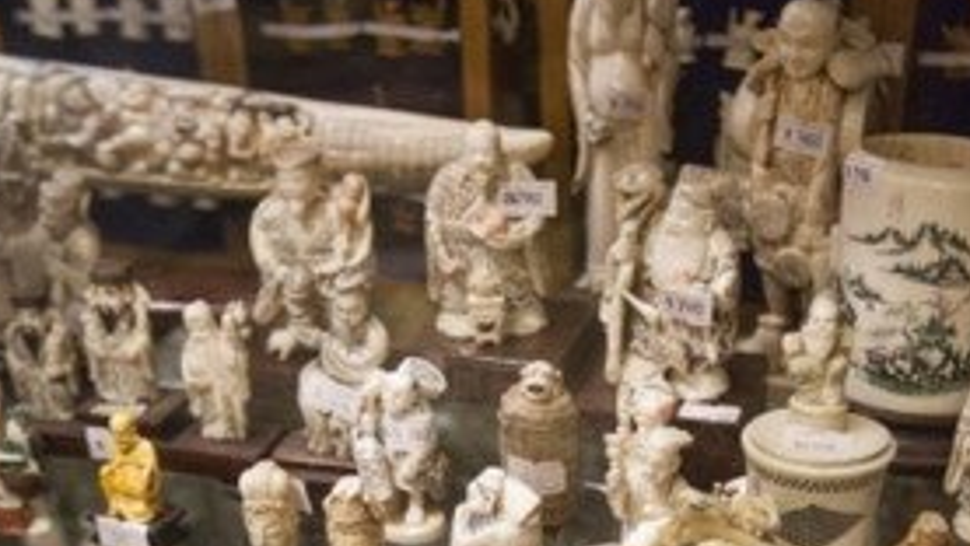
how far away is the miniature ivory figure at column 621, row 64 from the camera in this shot ~116.8 cm.
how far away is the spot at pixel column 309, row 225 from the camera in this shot ~120.1 cm.
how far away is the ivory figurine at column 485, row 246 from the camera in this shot ~118.7 cm.
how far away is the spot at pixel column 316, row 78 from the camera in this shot ~130.9 cm.
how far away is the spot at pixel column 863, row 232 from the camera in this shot ~109.6 cm.
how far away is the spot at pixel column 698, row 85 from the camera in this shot ~123.6 cm.
